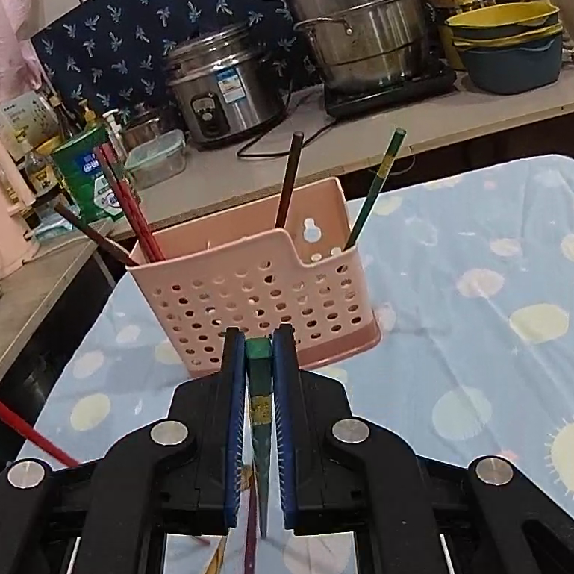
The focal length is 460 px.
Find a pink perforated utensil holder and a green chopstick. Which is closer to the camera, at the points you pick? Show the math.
Pink perforated utensil holder: at (230, 269), depth ≈ 35.8 cm
Green chopstick: at (396, 142), depth ≈ 29.3 cm
Comparison: 29.3 < 35.8
Answer: green chopstick
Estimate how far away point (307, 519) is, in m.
0.065
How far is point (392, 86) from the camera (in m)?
0.881
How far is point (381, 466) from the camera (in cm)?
6.7
